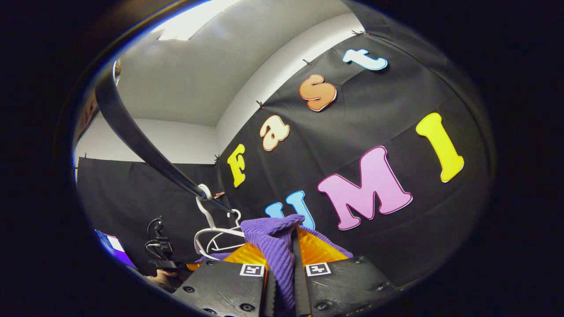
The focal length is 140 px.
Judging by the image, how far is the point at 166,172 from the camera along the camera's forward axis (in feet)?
0.334

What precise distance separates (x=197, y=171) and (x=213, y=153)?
0.803 metres

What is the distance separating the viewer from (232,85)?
1677 mm

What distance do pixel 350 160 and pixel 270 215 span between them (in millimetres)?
544

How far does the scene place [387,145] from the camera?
40.4cm

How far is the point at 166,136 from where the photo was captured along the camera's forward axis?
1625 millimetres

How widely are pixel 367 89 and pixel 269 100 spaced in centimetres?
64.8

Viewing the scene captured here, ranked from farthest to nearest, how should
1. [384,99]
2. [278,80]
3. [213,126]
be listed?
[213,126] → [278,80] → [384,99]

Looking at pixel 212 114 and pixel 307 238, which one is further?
pixel 212 114

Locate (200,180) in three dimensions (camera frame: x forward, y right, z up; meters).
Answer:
(1.153, -0.773, -0.203)

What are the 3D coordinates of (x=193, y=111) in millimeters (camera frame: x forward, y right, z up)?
(1772, -1424, 908)

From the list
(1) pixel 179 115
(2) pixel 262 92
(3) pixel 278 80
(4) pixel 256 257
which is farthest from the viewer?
(1) pixel 179 115

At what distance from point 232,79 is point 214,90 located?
0.317 metres

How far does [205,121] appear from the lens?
2.091 m

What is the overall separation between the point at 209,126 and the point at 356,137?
2439 millimetres

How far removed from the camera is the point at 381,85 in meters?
0.411

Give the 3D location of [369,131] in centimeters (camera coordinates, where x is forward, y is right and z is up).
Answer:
(45.8, 33.0, 13.0)

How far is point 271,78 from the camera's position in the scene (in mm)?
1348

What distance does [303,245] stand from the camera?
9.5 centimetres

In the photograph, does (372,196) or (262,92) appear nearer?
(372,196)

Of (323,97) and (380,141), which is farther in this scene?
(323,97)

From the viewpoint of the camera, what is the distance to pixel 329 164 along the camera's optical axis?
0.561 m

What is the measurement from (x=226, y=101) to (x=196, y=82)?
2.070 feet
